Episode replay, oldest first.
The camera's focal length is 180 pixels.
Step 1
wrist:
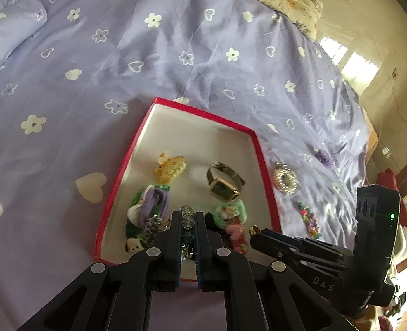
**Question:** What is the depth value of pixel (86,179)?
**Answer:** 0.173 m

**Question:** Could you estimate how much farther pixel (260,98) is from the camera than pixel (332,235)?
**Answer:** 0.208 m

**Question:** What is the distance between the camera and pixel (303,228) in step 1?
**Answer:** 0.280 m

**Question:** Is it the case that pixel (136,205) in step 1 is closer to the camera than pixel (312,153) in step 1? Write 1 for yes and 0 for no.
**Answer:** 1

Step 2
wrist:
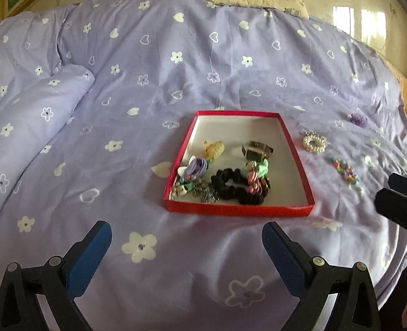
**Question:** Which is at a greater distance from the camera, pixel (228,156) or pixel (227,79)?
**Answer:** pixel (227,79)

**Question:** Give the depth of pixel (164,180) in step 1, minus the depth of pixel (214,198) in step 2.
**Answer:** -0.041 m

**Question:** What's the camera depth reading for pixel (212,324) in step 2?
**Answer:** 0.126 m

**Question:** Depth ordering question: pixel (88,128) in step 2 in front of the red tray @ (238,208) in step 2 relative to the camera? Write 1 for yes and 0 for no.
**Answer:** 0

